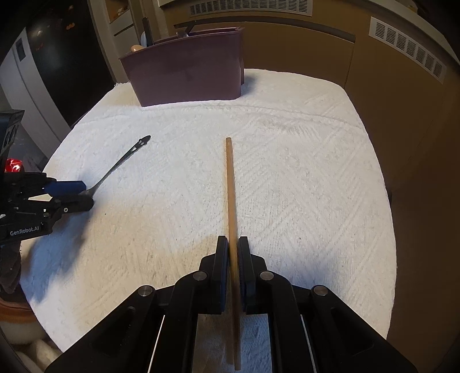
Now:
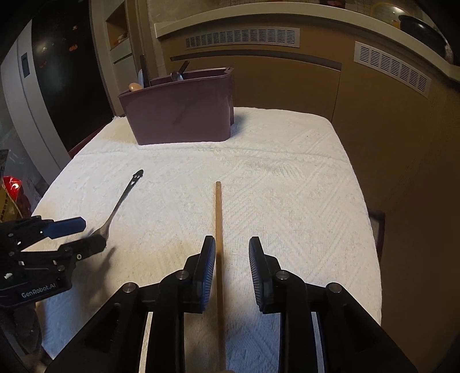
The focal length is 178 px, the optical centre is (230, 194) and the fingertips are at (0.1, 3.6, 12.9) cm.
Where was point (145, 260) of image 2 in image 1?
[148, 224]
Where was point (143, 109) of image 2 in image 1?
[146, 69]
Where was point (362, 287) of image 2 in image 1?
[380, 260]
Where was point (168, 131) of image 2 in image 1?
[173, 90]
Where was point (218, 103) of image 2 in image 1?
[228, 60]
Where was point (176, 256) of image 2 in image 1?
[182, 218]
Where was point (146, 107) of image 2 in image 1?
[149, 66]
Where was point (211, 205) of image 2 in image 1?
[221, 163]
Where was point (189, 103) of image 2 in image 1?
[197, 60]
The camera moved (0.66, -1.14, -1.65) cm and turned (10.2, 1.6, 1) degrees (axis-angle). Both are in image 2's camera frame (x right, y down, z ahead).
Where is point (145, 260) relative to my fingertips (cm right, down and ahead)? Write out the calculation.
Match in image 1: (148, 224)
Lens distortion: too large to triangulate
Depth by eye ≈ 15.0 cm
Right of the camera ≈ -8.3 cm
Down from the camera ≈ 6.4 cm
Offset = (right, down, depth) − fingertips = (-8.3, 6.4, 15.0) − (0.1, 3.6, 12.9) = (-8.4, 2.8, 2.1) cm
Between the fingers? no
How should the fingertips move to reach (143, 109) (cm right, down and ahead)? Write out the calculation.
Match in image 1: (146, 69)
Lens distortion: too large to triangulate
Depth by eye ≈ 23.4 cm
Right of the camera ≈ -14.0 cm
Down from the camera ≈ -13.7 cm
Offset = (right, down, depth) − fingertips = (-14.0, -13.7, 23.4) − (0.1, 3.6, 12.9) = (-14.1, -17.3, 10.5) cm
Between the fingers? no
